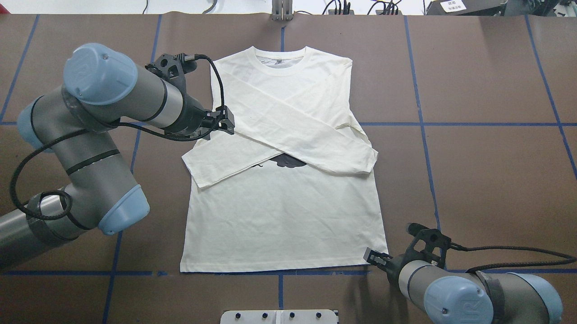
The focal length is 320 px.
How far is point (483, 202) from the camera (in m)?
0.824
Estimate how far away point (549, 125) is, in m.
0.904
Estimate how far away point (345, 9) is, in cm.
113.0
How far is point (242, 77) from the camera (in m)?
0.946
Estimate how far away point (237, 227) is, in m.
0.791
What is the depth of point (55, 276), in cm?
74.8
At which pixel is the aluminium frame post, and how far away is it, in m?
(282, 10), 0.991 m
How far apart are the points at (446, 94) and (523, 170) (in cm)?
29.3
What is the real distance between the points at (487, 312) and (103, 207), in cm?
54.6
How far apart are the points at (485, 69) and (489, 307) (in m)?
0.810
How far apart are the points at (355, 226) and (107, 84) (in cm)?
62.1
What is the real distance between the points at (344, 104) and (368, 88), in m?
0.102
